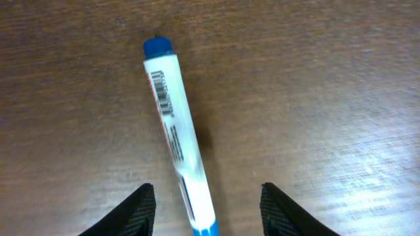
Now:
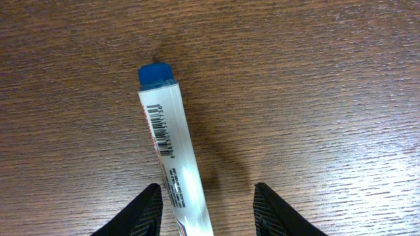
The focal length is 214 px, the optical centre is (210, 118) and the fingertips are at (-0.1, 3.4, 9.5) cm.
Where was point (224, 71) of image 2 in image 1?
[216, 46]
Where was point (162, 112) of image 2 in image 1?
[163, 77]
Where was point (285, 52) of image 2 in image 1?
[266, 28]
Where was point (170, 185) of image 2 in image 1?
[171, 141]
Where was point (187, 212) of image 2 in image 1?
[185, 164]
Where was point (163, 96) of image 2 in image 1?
[164, 65]
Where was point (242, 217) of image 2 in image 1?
[234, 176]
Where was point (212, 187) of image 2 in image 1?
[207, 148]
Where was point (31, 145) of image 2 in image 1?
[51, 114]
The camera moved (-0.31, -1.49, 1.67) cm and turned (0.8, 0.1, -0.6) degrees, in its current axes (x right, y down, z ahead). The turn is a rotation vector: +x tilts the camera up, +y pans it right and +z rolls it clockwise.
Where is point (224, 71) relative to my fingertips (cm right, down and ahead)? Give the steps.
In image 1: (216, 46)
Lens distortion: small
Without the rotation = (216, 46) rotated by (-0.8, -0.1, 0.6) degrees = (216, 49)
Disparity in y = 49 - 71 = -22 px
Pixels from centre = 49 - 118 = -69 px
Depth = (focal length × move down - pixels from centre × move ahead) / disparity = (214 × (-1.49) - (-69) × 1.67) / (-22) = (-318.86 - (-115.23)) / (-22) = -203.63 / (-22) = 9.3 cm
Right of the camera = (x - centre x) × depth / focal length = (224 - 210) × 9.3 / 214 = 0.6 cm
Down from the camera = (y - centre y) × depth / focal length = (71 - 118) × 9.3 / 214 = -2.0 cm
From the fingertips = (right, down, depth) - fingertips = (0.6, -2.0, 9.3) - (-0.1, 3.4, 9.5) = (0.7, -5.4, -0.2) cm
Would closing now pinch that exact spot? no
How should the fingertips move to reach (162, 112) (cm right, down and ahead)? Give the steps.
In image 1: (163, 77)
Lens distortion: small
Without the rotation = (163, 77) rotated by (-0.8, -0.1, 0.6) degrees = (163, 80)
Disparity in y = 80 - 112 = -32 px
Pixels from centre = 80 - 118 = -38 px
Depth = (focal length × move down - pixels from centre × move ahead) / disparity = (214 × (-1.49) - (-38) × 1.67) / (-32) = (-318.86 - (-63.46)) / (-32) = -255.4 / (-32) = 8.0 cm
Right of the camera = (x - centre x) × depth / focal length = (162 - 210) × 8.0 / 214 = -1.8 cm
Down from the camera = (y - centre y) × depth / focal length = (112 - 118) × 8.0 / 214 = -0.2 cm
From the fingertips = (right, down, depth) - fingertips = (-1.8, -0.2, 8.0) - (-0.1, 3.4, 9.5) = (-1.7, -3.6, -1.5) cm
Would closing now pinch that exact spot? no
